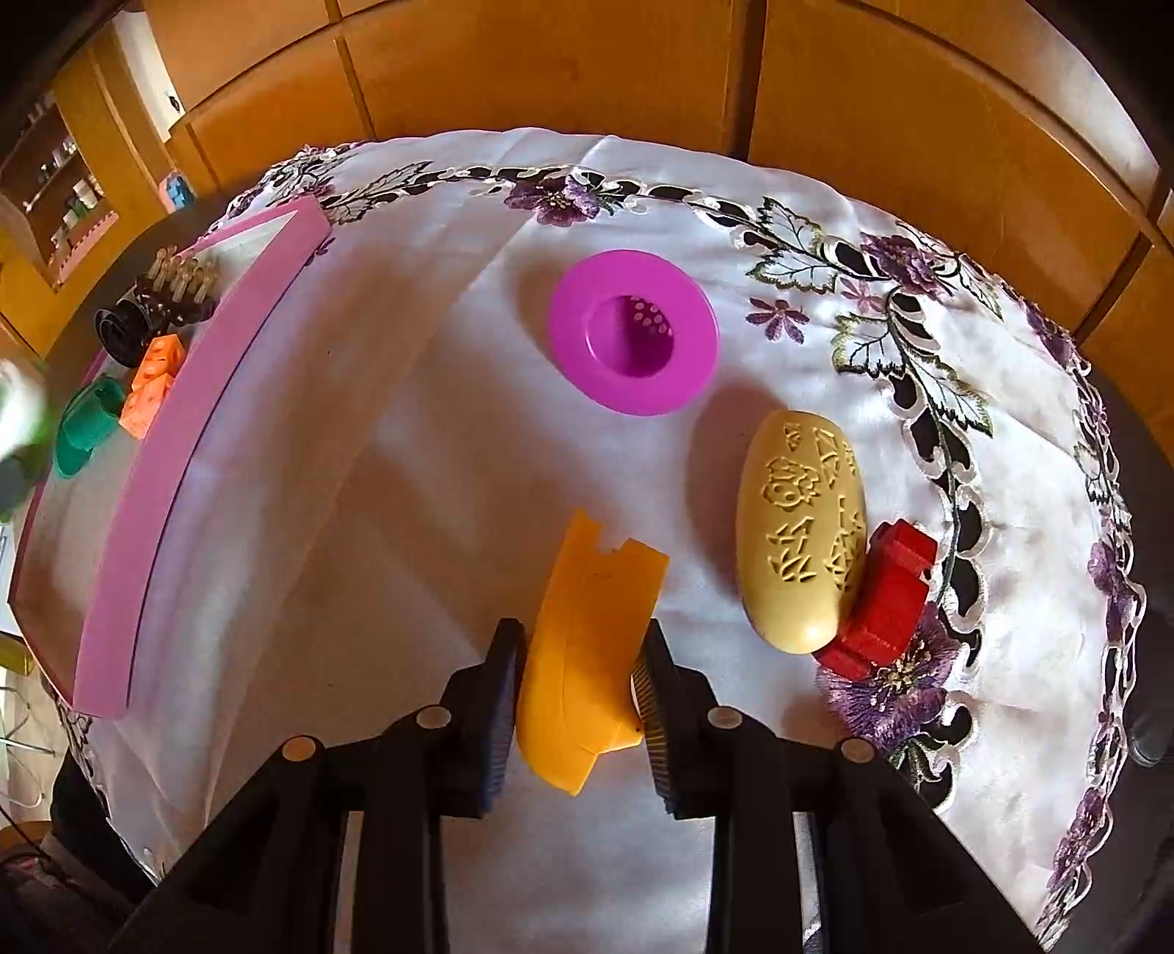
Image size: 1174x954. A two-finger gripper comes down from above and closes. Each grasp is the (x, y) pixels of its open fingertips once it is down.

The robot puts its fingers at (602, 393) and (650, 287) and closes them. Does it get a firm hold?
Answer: Yes

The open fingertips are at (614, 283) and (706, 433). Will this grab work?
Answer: Yes

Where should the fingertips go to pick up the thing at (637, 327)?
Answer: [[500, 329], [753, 346]]

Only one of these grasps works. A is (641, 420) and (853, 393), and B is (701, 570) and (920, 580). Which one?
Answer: B

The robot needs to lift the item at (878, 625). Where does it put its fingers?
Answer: [[800, 700], [880, 489]]

